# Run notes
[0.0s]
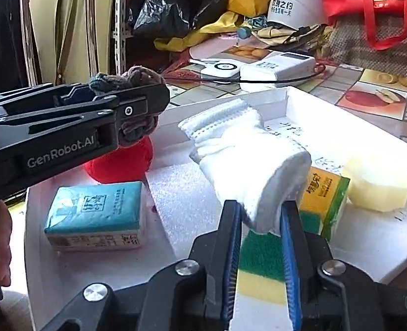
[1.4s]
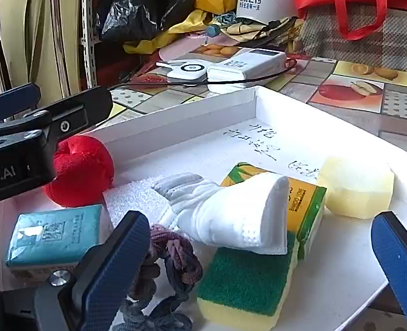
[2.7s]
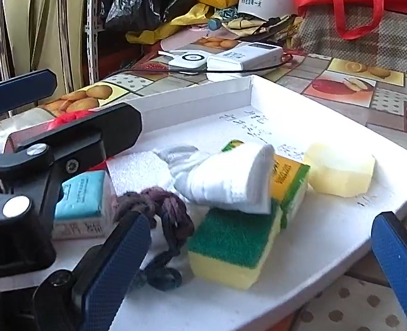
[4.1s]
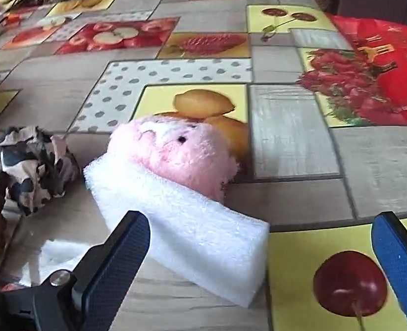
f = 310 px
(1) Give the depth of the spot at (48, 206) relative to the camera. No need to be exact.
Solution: The spot at (48, 206) has a depth from the camera of 187 mm.
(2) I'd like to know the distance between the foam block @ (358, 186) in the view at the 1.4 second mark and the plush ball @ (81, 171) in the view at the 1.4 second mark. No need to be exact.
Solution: The vector from the foam block @ (358, 186) in the view at the 1.4 second mark to the plush ball @ (81, 171) in the view at the 1.4 second mark has a length of 207 mm.
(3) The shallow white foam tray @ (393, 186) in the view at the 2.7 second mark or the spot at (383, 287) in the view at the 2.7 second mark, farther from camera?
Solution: Of the shallow white foam tray @ (393, 186) in the view at the 2.7 second mark and the spot at (383, 287) in the view at the 2.7 second mark, the one sitting further away is the shallow white foam tray @ (393, 186) in the view at the 2.7 second mark.
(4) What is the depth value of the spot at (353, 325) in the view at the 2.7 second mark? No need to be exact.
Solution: The spot at (353, 325) in the view at the 2.7 second mark lies at roughly 144 mm from the camera.
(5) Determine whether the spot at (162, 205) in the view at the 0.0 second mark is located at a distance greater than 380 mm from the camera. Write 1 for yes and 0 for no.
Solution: 0
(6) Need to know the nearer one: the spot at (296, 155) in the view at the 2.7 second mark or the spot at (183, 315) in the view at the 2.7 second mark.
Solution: Comparing the spot at (296, 155) in the view at the 2.7 second mark and the spot at (183, 315) in the view at the 2.7 second mark, the smaller distance from the camera belongs to the spot at (183, 315) in the view at the 2.7 second mark.
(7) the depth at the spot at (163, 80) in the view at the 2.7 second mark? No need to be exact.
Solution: The depth of the spot at (163, 80) in the view at the 2.7 second mark is 475 mm.
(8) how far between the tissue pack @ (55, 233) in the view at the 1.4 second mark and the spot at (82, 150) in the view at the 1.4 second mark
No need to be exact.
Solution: A string stretched from the tissue pack @ (55, 233) in the view at the 1.4 second mark to the spot at (82, 150) in the view at the 1.4 second mark would measure 78 mm.
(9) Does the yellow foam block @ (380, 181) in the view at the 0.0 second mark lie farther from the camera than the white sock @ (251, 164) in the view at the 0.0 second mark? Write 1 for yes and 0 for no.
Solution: 1
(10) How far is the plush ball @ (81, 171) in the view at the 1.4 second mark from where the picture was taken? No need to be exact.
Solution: The plush ball @ (81, 171) in the view at the 1.4 second mark has a depth from the camera of 222 mm.
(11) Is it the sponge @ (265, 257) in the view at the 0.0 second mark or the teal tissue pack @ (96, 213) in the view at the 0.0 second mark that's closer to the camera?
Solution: Of the sponge @ (265, 257) in the view at the 0.0 second mark and the teal tissue pack @ (96, 213) in the view at the 0.0 second mark, the shallower in depth is the sponge.
